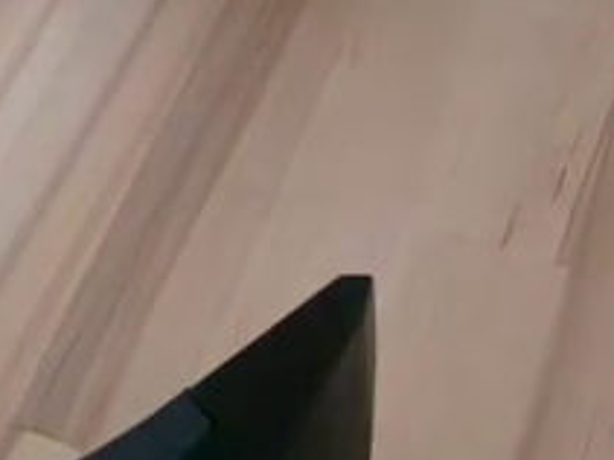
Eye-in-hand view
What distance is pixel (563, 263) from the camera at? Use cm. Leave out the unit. 26.8
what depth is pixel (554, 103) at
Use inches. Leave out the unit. 11.4
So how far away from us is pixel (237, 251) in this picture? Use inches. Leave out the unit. 11.5
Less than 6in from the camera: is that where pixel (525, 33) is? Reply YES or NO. NO
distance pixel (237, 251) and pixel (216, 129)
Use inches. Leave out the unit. 1.7
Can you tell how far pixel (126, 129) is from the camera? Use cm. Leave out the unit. 31.7
